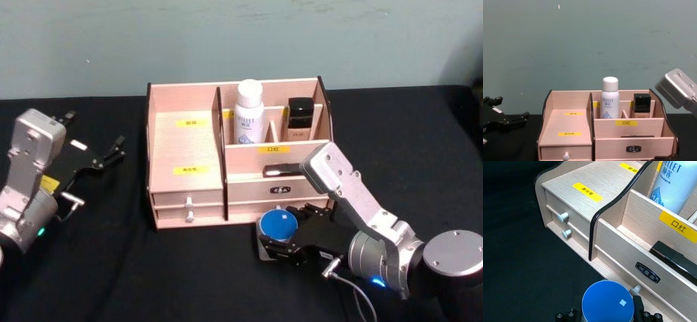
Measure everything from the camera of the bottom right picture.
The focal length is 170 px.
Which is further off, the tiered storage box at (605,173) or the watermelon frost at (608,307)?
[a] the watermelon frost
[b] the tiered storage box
b
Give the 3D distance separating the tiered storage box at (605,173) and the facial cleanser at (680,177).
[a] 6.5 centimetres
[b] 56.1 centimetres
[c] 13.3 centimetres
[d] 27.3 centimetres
c
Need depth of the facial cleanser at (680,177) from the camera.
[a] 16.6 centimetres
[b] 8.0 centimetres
a
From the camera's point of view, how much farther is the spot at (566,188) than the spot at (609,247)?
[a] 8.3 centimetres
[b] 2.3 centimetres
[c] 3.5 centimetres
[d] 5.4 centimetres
c
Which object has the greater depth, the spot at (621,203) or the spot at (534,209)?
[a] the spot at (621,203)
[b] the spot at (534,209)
b
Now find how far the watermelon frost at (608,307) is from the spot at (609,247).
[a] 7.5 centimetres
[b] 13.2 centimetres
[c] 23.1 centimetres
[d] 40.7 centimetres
a
